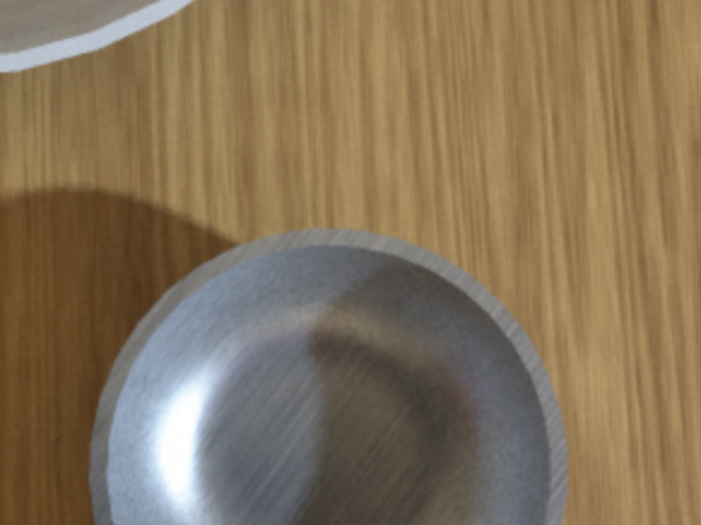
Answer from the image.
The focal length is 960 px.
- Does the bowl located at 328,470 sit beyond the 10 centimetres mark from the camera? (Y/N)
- Y.
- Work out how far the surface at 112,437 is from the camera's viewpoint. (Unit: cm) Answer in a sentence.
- The z-distance from the camera to the surface at 112,437 is 15.9 centimetres.
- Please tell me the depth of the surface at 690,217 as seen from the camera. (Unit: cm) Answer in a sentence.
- The surface at 690,217 has a depth from the camera of 20.0 centimetres.
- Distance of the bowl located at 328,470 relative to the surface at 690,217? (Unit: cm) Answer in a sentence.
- As the crow flies, the surface at 690,217 to the bowl located at 328,470 is 8.9 centimetres.
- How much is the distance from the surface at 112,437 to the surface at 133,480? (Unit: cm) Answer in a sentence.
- The real-world distance between the surface at 112,437 and the surface at 133,480 is approximately 1.1 centimetres.
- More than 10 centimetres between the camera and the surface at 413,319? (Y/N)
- Y.
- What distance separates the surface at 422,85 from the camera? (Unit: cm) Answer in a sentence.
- The camera sees the surface at 422,85 at a depth of 19.6 centimetres.
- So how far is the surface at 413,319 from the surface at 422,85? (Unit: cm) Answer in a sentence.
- A straight line from the surface at 413,319 to the surface at 422,85 would be 4.9 centimetres long.
